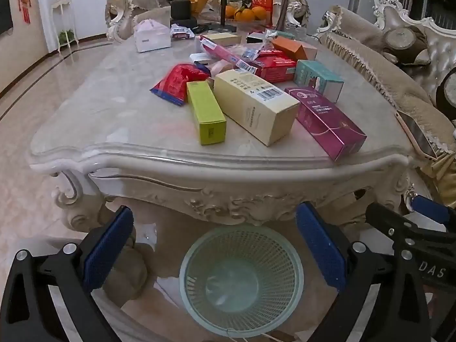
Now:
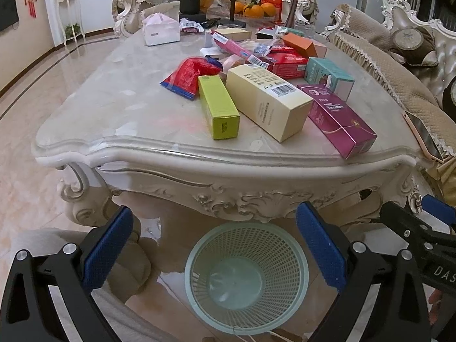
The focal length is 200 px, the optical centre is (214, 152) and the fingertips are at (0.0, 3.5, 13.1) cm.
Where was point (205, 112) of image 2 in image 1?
[193, 117]
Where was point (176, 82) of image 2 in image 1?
[165, 89]
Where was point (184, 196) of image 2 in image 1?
[176, 201]
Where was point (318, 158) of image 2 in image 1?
[306, 160]
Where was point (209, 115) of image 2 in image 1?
[196, 120]
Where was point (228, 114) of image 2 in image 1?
[214, 119]
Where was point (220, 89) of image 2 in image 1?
[207, 94]
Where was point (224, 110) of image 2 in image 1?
[211, 116]
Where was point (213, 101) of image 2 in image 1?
[200, 107]
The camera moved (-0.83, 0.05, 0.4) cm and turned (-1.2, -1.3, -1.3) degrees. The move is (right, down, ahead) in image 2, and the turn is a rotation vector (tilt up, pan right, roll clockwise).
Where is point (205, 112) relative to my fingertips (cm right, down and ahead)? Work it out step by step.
In image 1: (193, 117)
Lens distortion: small
Without the rotation = (193, 117) rotated by (1.2, 1.3, 1.3) degrees = (198, 112)
Parallax in x = 198 - 205 = -7 px, too small to triangulate
Depth ≈ 23.7 cm
Right of the camera ≈ -1.1 cm
Down from the camera ≈ -4.9 cm
From the fingertips = (right, down, depth) - fingertips = (-1.1, -4.9, 23.7) - (0.0, 3.5, 13.1) = (-1.1, -8.4, 10.6) cm
If I closed now, would that point be between the fingertips? no
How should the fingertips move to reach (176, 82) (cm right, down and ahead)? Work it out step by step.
In image 1: (165, 89)
Lens distortion: small
Without the rotation = (165, 89) rotated by (1.2, 1.3, 1.3) degrees = (171, 84)
Parallax in x = 171 - 176 = -5 px, too small to triangulate
Depth ≈ 27.7 cm
Right of the camera ≈ -5.6 cm
Down from the camera ≈ -10.2 cm
From the fingertips = (right, down, depth) - fingertips = (-5.6, -10.2, 27.7) - (0.0, 3.5, 13.1) = (-5.6, -13.7, 14.6) cm
If I closed now, would that point be between the fingertips? no
